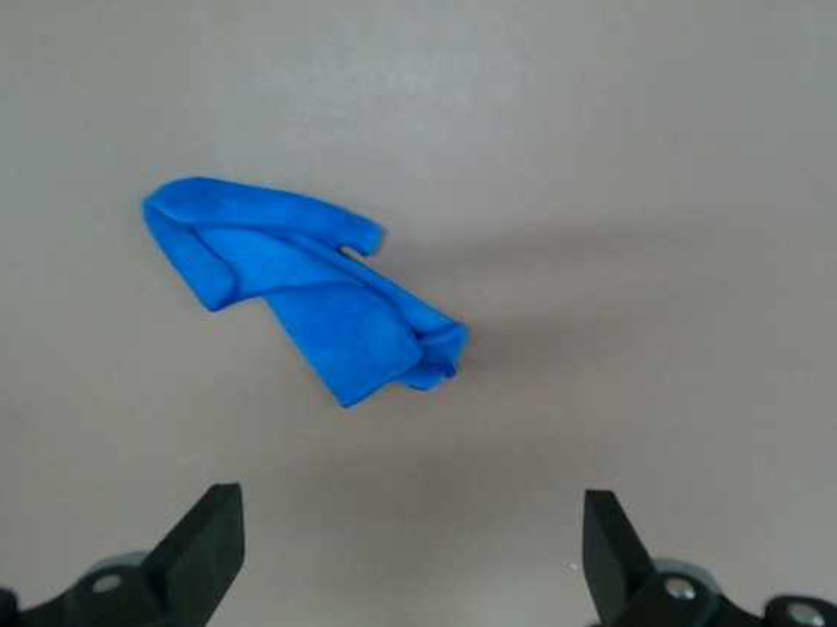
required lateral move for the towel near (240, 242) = left
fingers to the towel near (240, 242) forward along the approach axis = 13 in
